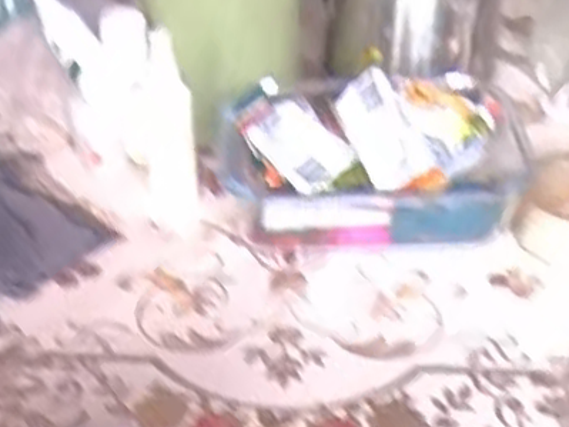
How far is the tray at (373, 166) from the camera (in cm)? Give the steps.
Endpoints: (220, 156), (527, 156)
Actual size ≈ 22.6 cm
Size in the image = 527 - 220 = 307 px
Focal length ≈ 870 px
Distance from the camera = focal length × actual size / size in the image = 870 × 22.6 / 307 = 64.0 cm
